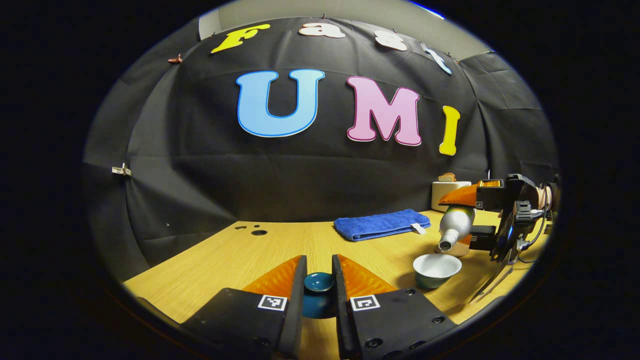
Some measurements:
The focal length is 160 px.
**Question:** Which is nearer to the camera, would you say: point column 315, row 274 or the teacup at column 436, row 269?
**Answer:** Point column 315, row 274.

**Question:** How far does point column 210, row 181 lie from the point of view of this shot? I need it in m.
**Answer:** 0.509 metres.

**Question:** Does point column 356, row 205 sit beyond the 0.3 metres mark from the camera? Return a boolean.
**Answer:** True

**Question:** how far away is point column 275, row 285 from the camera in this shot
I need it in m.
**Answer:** 0.082 metres.

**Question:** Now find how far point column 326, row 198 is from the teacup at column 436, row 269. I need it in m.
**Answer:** 0.474 metres.

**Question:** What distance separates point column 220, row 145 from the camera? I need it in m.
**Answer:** 0.483 metres.

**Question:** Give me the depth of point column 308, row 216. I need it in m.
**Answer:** 0.615 metres.

